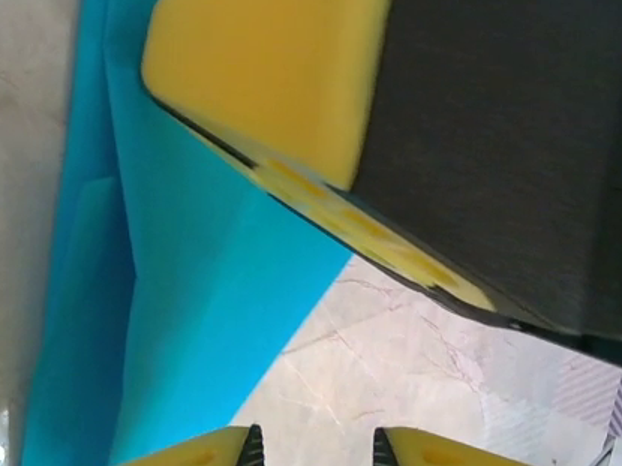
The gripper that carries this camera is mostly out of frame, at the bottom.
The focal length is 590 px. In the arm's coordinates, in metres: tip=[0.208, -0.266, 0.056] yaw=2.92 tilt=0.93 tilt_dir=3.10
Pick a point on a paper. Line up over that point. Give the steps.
Paper: at (186, 307)
Spot straight below the gripper: (156, 378)
Gap right in the image ≈ 0.009 m
Gap up in the image ≈ 0.012 m
Image right, in the arm's axes = (cos(yaw), sin(yaw)) = (cos(2.92), sin(2.92)) = (-0.976, 0.220)
Image up, in the arm's axes = (-sin(yaw), cos(yaw)) = (-0.220, -0.976)
Move = gap right * image right + gap up * image up = 0.009 * (-0.976, 0.220) + 0.012 * (-0.220, -0.976) = (-0.011, -0.010) m
Goal = tip + move = (0.208, -0.266) + (-0.011, -0.010) = (0.197, -0.276) m
Distance to move = sqrt((-0.011)^2 + (-0.010)^2) = 0.015 m
Lined up before moving (within 0.02 m)? 0.015 < 0.02, so yes
